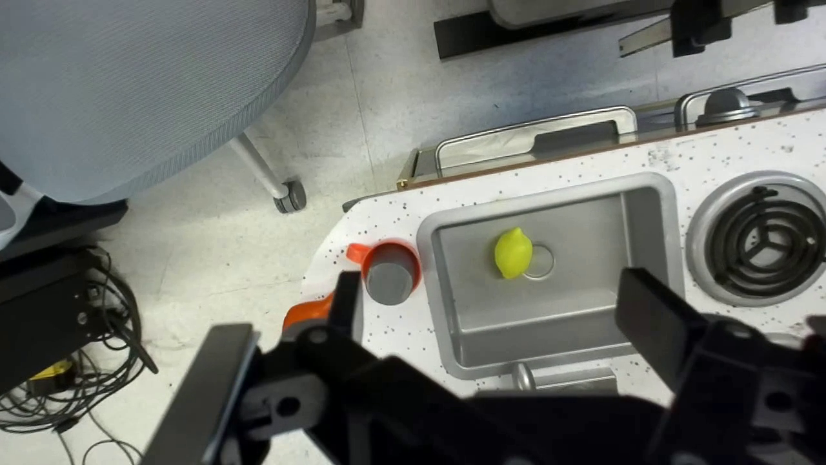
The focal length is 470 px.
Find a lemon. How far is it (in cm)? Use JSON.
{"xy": [514, 247], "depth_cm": 51.4}
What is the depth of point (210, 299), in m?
1.106
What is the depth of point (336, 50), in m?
0.973
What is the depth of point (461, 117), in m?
0.988
